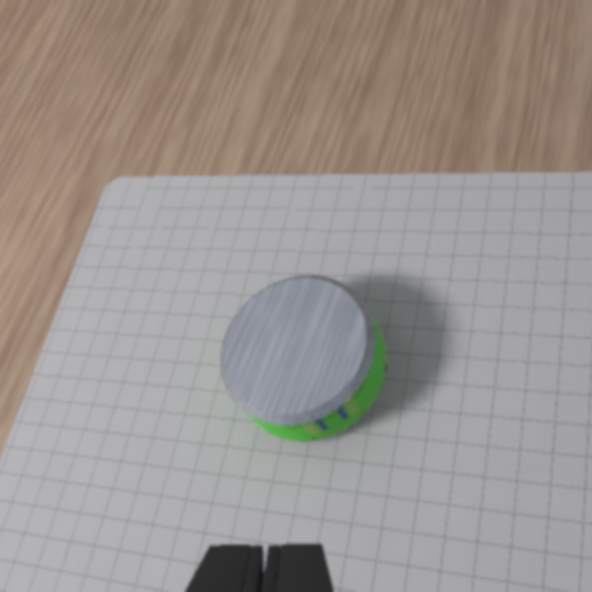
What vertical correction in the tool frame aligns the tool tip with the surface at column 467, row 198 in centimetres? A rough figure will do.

up by 6cm

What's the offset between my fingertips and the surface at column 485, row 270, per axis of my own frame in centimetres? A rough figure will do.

right by 10cm, then up by 3cm, then forward by 30cm

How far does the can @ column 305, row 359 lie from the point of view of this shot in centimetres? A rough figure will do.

roughly 40cm

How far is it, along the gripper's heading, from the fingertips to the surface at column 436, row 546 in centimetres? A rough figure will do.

roughly 22cm

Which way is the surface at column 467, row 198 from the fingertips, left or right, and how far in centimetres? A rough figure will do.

right by 10cm

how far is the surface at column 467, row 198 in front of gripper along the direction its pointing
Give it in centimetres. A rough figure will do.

roughly 33cm

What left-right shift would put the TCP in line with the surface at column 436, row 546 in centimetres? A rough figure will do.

right by 6cm

